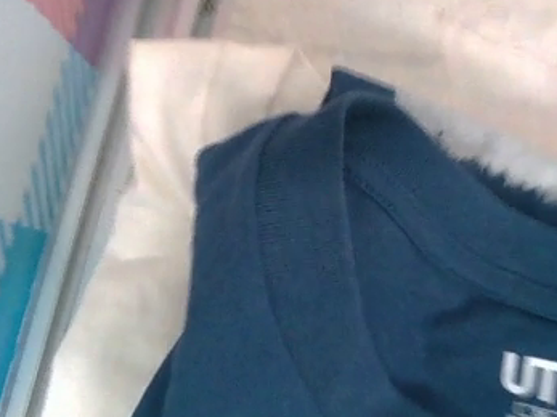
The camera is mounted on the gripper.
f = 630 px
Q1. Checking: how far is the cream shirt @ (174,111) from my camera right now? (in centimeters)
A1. approx. 21.4 centimetres

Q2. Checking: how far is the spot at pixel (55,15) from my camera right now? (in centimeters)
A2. approx. 26.9 centimetres

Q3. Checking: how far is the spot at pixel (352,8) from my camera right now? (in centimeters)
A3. approx. 27.2 centimetres

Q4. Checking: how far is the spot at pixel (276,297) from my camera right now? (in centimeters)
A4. approx. 15.5 centimetres

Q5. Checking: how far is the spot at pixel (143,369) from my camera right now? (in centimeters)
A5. approx. 21.3 centimetres

